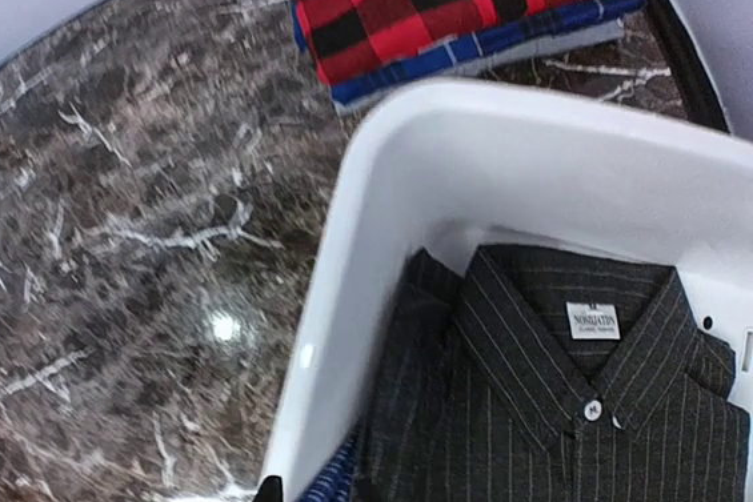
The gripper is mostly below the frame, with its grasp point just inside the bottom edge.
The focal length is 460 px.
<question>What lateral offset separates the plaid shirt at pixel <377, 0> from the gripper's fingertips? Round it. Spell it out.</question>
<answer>Four centimetres right.</answer>
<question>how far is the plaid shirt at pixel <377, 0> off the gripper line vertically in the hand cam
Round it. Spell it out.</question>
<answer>Thirteen centimetres up.</answer>
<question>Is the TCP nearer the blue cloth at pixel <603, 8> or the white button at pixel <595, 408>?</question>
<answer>The white button.</answer>
